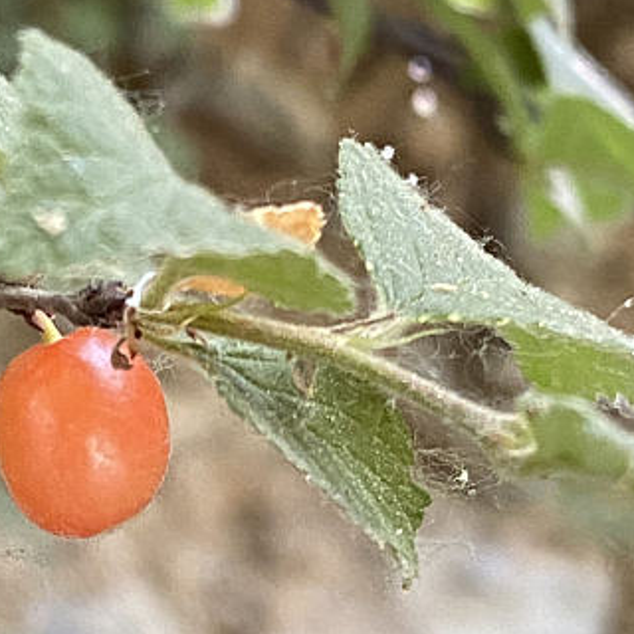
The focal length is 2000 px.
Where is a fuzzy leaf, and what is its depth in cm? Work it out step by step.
Position in the image: (125, 199)
Edge pixels: (18, 135), (343, 310)
Size in the image = sqrt((343 - 18)^2 + (310 - 135)^2) = 369 px
Real size: about 2.1 cm
Depth = focal length * real size / size in the image = 2000 * 2.1 / 369 = 11.4 cm
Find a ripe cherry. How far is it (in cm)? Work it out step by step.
Position in the image: (80, 432)
Edge pixels: (50, 321), (96, 533)
Size in the image = sqrt((96 - 50)^2 + (533 - 321)^2) = 217 px
Real size: about 1.4 cm
Depth = focal length * real size / size in the image = 2000 * 1.4 / 217 = 12.9 cm
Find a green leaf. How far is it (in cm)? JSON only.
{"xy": [494, 296], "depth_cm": 12.4}
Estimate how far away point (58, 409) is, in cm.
12.9
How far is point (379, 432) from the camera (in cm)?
13.7
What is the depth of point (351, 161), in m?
0.127
